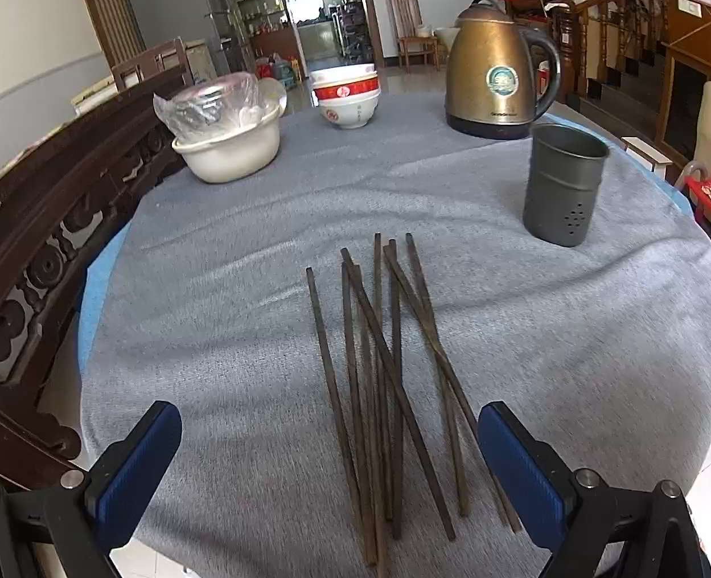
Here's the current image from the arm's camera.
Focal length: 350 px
Which is nearer to the camera, would you say: the dark grey metal utensil cup seen at (x=563, y=186) or the cream bowl seen at (x=230, y=152)? Tell me briefly. -> The dark grey metal utensil cup, by the look of it.
Taking depth into account, what's the distance between the grey tablecloth seen at (x=213, y=312) and the cream bowl seen at (x=230, y=152) in mm? Tell me briefly. -> It comes to 271 mm.
What depth does the camera see the bronze electric kettle seen at (x=497, y=68) at in mm? Tell me briefly. -> Looks like 412 mm.
Of the grey tablecloth seen at (x=213, y=312) and the surface at (x=288, y=116), which has the smaller depth? Tell me briefly. -> The grey tablecloth seen at (x=213, y=312), it seems.
Tell me the distance from the viewpoint to the surface at (x=358, y=237). Report lengths in mm. Tell me briefly. -> Depth: 347 mm.
